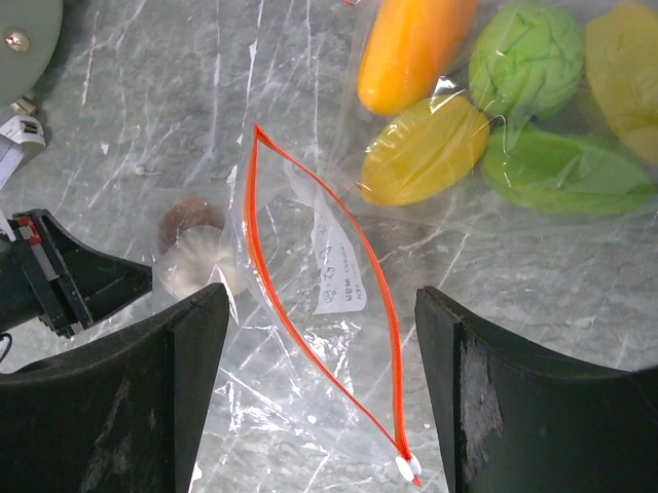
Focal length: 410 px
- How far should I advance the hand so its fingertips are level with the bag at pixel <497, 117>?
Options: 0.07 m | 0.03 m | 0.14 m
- 0.14 m
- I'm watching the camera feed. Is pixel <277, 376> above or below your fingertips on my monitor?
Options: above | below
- below
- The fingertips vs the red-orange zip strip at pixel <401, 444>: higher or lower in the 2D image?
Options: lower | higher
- higher
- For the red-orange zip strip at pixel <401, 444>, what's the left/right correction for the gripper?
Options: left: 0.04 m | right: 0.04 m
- right: 0.04 m
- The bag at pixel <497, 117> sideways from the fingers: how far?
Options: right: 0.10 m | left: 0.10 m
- right: 0.10 m
